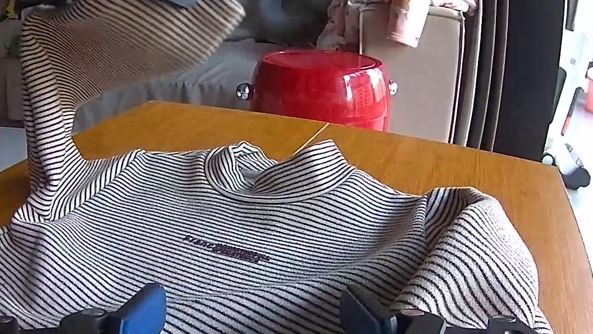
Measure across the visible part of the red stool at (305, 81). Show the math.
Physical size: about 24.1 cm
Opposite edges: (253, 73), (390, 95)
Size in pixels = sqrt((390 - 253)^2 + (95 - 73)^2) = 139 px
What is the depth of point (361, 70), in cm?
66.0
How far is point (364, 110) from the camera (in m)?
0.66
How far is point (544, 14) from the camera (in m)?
1.01
